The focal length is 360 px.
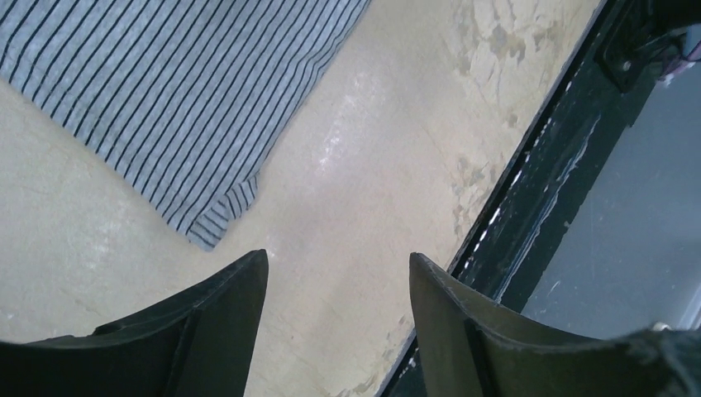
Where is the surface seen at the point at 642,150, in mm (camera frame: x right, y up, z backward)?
(365, 63, -448)

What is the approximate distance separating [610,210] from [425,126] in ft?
0.99

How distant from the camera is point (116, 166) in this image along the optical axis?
214mm

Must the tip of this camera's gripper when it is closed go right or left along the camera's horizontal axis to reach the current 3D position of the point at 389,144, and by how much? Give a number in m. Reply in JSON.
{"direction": "right", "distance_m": 0.036}

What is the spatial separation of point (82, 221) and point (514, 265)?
38.3cm

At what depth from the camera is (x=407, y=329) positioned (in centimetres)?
34.4

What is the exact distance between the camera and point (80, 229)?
0.696ft

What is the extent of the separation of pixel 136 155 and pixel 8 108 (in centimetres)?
6.1

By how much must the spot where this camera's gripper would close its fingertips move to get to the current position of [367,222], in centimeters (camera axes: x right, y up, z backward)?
(1.8, 0.6, -15.2)

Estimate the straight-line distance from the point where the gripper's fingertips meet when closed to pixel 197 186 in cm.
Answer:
13.4

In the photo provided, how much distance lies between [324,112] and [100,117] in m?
0.14

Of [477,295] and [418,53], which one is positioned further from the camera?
[418,53]

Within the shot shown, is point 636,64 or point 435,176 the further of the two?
point 636,64

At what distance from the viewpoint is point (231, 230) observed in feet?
0.83

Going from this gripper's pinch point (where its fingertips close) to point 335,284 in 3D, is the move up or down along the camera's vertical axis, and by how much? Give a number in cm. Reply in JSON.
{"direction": "down", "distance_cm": 4.6}

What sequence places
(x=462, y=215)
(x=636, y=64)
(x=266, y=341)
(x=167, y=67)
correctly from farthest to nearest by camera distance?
(x=636, y=64) → (x=462, y=215) → (x=266, y=341) → (x=167, y=67)

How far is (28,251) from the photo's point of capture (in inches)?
8.01

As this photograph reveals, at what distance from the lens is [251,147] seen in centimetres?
24.5

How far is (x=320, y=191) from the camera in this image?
0.905 feet

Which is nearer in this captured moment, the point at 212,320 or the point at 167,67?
the point at 212,320

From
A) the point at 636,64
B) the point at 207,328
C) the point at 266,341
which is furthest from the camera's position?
the point at 636,64

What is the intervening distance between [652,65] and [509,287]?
1.034ft

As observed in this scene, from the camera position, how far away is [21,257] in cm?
20.3

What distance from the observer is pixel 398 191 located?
30.8 cm

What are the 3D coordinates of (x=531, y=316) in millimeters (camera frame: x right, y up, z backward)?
(207, -136, -414)

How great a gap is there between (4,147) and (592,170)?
0.51 metres

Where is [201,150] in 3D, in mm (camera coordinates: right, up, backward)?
(-100, 32, -231)
